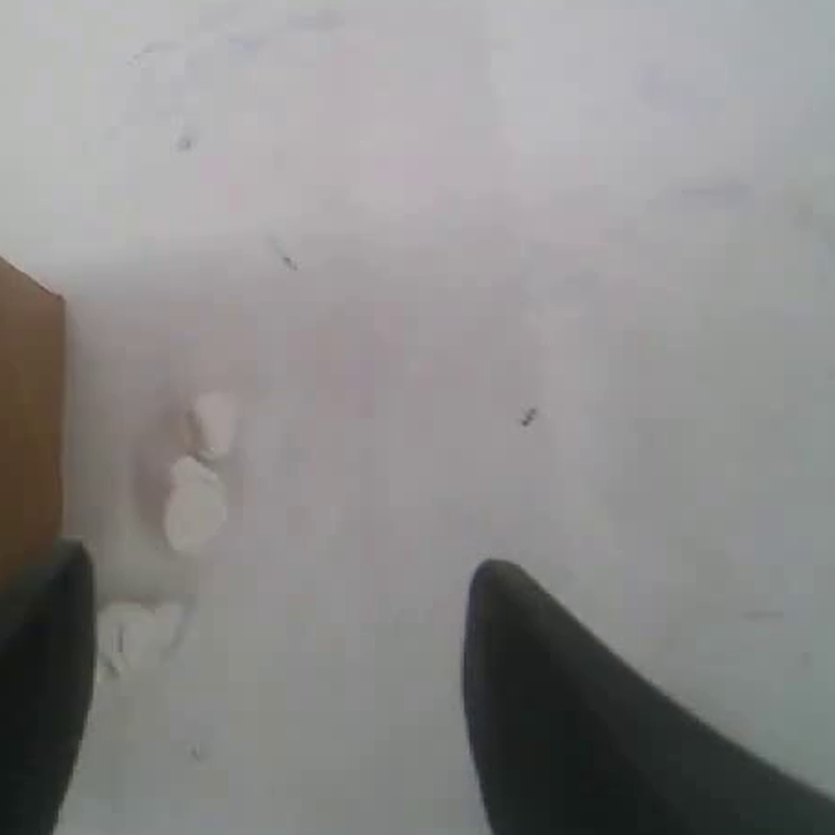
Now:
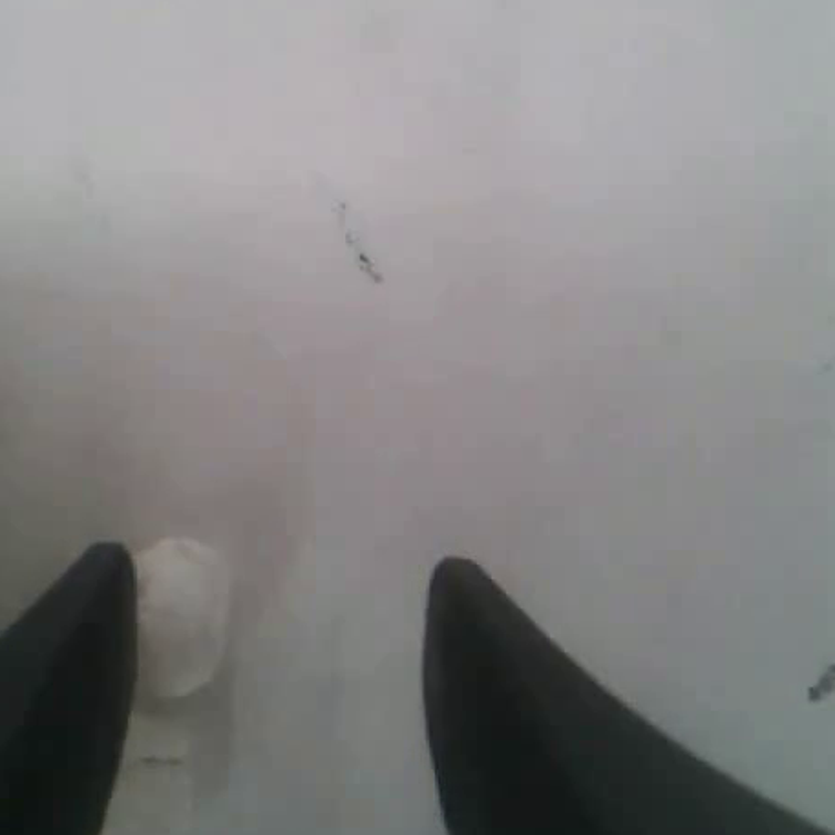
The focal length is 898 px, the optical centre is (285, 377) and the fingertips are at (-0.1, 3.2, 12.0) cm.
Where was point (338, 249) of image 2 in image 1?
[275, 257]
